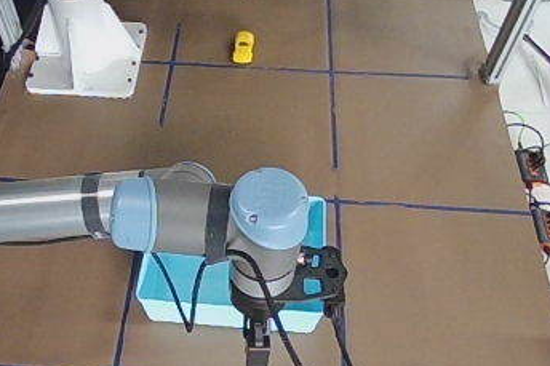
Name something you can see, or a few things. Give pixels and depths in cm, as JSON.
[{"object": "orange black connector block", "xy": [549, 219], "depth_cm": 128.8}]
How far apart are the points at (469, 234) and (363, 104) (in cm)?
40.0
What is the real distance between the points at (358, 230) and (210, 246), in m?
0.680
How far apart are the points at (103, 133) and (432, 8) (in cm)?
96.9
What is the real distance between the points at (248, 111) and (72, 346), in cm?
66.7
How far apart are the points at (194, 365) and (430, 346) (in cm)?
42.4
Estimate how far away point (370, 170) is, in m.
1.289
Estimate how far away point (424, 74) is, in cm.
145.9
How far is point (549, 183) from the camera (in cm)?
137.5
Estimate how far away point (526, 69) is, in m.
1.625
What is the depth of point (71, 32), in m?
1.347
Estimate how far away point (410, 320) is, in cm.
108.5
